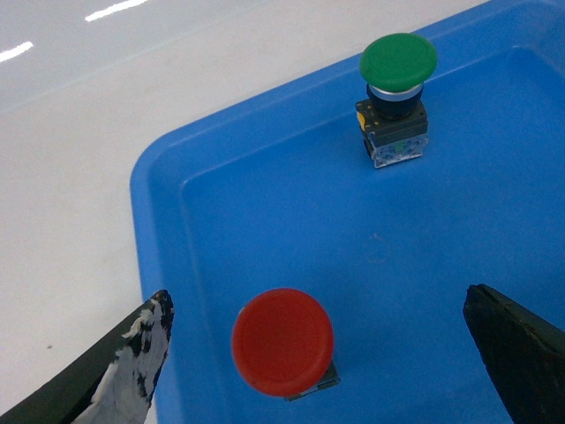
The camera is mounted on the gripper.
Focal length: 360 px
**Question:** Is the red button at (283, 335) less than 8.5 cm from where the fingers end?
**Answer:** yes

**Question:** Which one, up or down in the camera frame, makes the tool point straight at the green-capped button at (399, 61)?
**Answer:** up

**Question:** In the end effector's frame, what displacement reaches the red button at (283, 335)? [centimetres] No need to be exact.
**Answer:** 1 cm to the left, then 3 cm down, then 1 cm forward

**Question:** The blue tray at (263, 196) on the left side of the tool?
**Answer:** yes

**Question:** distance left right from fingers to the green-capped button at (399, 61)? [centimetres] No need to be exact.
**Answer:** 5 cm to the right

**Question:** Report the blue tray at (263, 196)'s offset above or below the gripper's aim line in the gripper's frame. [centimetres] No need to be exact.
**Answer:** 4 cm down

